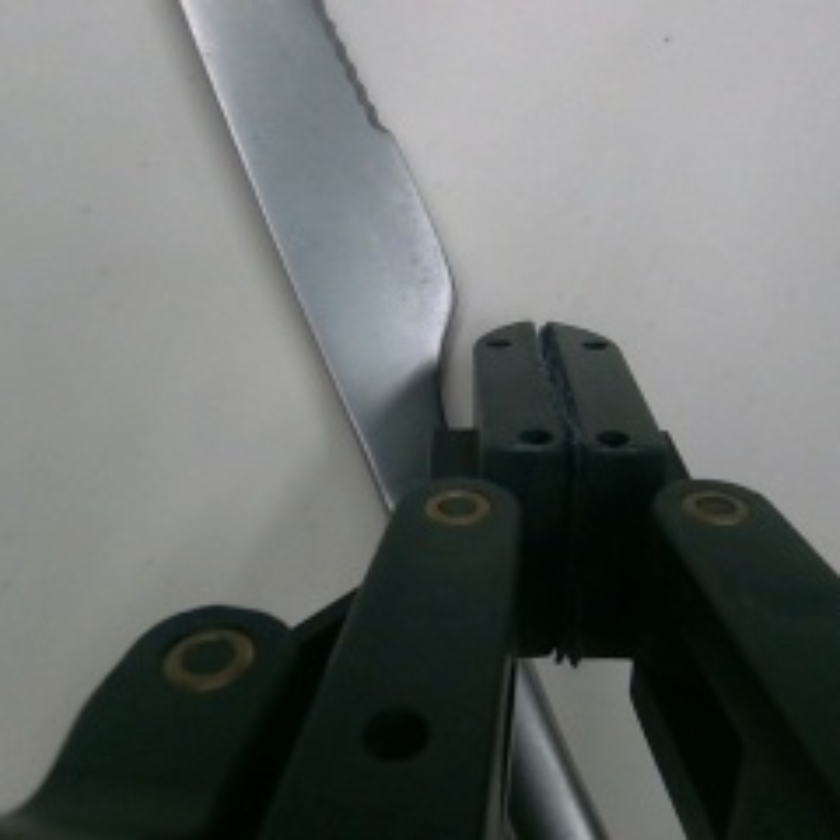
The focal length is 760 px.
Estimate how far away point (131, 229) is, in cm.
9.7
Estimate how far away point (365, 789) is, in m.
0.045
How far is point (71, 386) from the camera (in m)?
0.095
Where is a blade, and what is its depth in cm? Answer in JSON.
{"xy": [323, 162], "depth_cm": 10.5}
